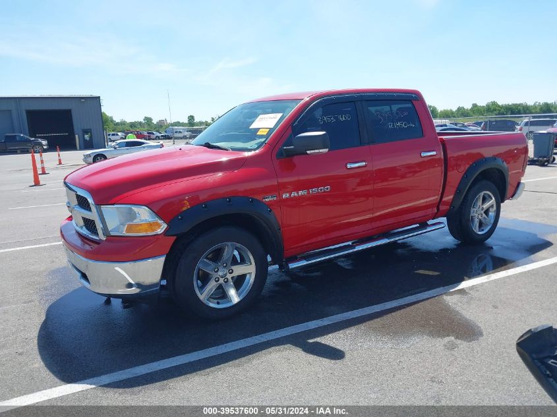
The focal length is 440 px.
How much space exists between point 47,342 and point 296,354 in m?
2.05

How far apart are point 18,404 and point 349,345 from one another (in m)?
2.30

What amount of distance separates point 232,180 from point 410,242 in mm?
3422

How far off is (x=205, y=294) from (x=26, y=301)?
2.07 m

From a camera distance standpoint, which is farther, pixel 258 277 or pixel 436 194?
pixel 436 194

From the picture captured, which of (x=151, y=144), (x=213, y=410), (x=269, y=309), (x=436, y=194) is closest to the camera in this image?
(x=213, y=410)

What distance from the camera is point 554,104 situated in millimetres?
57688

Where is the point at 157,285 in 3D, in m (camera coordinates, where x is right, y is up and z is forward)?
(-0.96, -0.62, 3.52)

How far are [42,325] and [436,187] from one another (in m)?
4.37

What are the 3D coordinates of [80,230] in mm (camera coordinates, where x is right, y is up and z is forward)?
(-1713, -194, 3820)

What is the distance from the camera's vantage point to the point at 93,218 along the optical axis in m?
3.51

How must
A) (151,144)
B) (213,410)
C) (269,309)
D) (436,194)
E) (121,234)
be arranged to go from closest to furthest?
(213,410)
(121,234)
(269,309)
(436,194)
(151,144)

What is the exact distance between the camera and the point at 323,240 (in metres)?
4.43

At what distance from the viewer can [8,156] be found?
36094 mm

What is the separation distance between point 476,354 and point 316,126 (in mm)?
2457

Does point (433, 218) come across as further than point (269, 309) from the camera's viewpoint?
Yes

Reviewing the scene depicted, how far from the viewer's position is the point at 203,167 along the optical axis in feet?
12.2

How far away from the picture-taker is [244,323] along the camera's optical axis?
3855mm

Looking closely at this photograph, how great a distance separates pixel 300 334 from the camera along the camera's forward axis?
361 cm

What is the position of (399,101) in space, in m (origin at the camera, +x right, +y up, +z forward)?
(1.40, 1.24, 5.12)

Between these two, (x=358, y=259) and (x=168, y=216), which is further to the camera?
(x=358, y=259)

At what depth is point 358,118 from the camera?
15.3 feet

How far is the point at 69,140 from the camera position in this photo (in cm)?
5116
